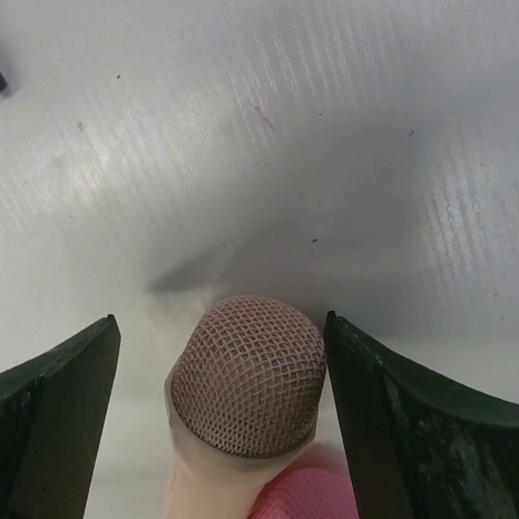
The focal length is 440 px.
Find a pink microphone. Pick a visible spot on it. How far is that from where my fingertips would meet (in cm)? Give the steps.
Where the fingertips would meet: at (221, 327), depth ≈ 14.9 cm
Pink microphone: at (244, 383), depth ≈ 11.4 cm
Ahead = object depth - fingertip depth = 11.4 - 14.9 = -3.5 cm
Right of the fingertips ≈ 0.7 cm
Down from the fingertips ≈ 1.0 cm
Total distance = √(ahead² + right² + down²) = √((-3.5)² + 0.7² + 1.0²) = 3.7 cm
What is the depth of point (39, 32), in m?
0.132
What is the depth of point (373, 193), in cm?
12.9
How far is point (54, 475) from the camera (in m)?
0.097
